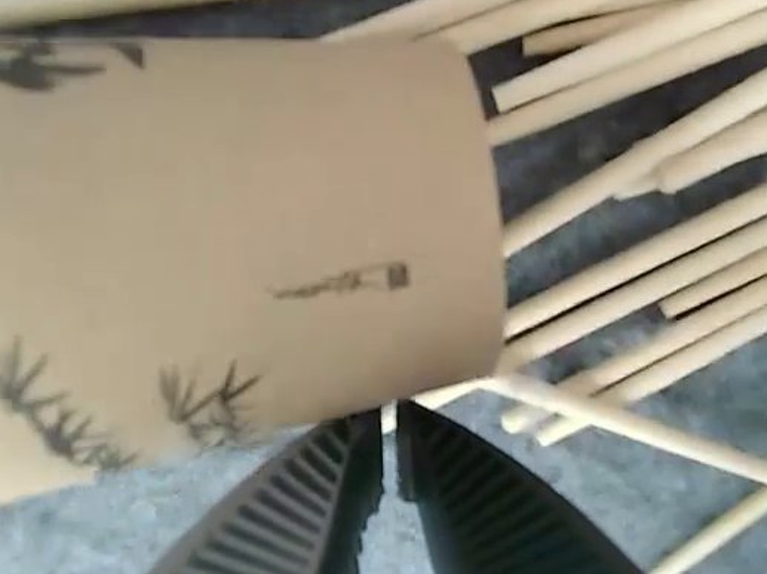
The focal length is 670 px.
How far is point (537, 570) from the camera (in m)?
0.084
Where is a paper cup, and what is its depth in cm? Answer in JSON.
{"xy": [215, 230], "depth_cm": 8.4}
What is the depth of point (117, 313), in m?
0.082
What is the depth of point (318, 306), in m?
0.090
